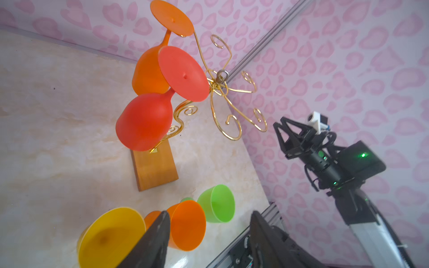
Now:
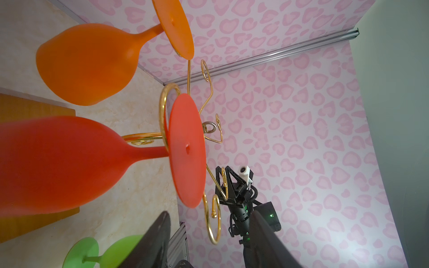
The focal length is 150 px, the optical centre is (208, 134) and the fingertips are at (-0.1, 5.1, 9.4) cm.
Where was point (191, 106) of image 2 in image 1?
[180, 53]
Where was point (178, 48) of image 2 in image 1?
[178, 32]
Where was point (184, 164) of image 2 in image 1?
[182, 85]
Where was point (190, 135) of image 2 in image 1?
[184, 68]
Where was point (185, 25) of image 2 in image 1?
[183, 16]
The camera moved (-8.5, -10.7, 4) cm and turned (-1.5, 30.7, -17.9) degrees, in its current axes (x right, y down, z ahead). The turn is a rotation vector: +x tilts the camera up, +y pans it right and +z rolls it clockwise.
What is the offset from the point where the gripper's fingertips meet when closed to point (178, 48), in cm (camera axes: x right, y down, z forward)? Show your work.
Same point in image 1: (178, 32)
Lens distortion: small
Without the rotation = (178, 32) rotated by (1.5, -30.7, 17.9) degrees = (122, -18)
Shift in y = -18 − 48 = -66 px
Pixels from centre = -18 − 134 = -152 px
Depth = (focal length × move down − pixels from centre × move ahead) ÷ shift = (150 × (-10.7) − (-152) × 4) ÷ (-66) = (-1605 − (-608)) ÷ (-66) = -997 ÷ (-66) = 15.1 cm
Right of the camera ≈ -3.1 cm
Down from the camera ≈ -8.1 cm
From the fingertips = (right, down, depth) − fingertips = (-3.1, -8.1, 15.1) − (-0.1, 5.1, 9.4) = (-3.0, -13.2, 5.7) cm
Is that point where the fingertips would close? no
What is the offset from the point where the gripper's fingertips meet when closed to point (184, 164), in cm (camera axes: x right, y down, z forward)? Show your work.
Same point in image 1: (182, 85)
Lens distortion: small
Without the rotation = (182, 85) rotated by (1.5, -30.7, 17.9) degrees = (105, 46)
Shift in y = 46 − 164 = -118 px
Pixels from centre = 46 − 134 = -88 px
Depth = (focal length × move down − pixels from centre × move ahead) ÷ shift = (150 × (-10.7) − (-88) × 4) ÷ (-118) = (-1605 − (-352)) ÷ (-118) = -1253 ÷ (-118) = 10.6 cm
Right of the camera = (x − centre x) × depth ÷ focal length = (184 − 208) × 10.6 ÷ 150 = -1.7 cm
Down from the camera = (y − centre y) × depth ÷ focal length = (164 − 134) × 10.6 ÷ 150 = 2.1 cm
From the fingertips = (right, down, depth) − fingertips = (-1.7, 2.1, 10.6) − (-0.1, 5.1, 9.4) = (-1.6, -3.0, 1.2) cm
Is that point where the fingertips would close? no
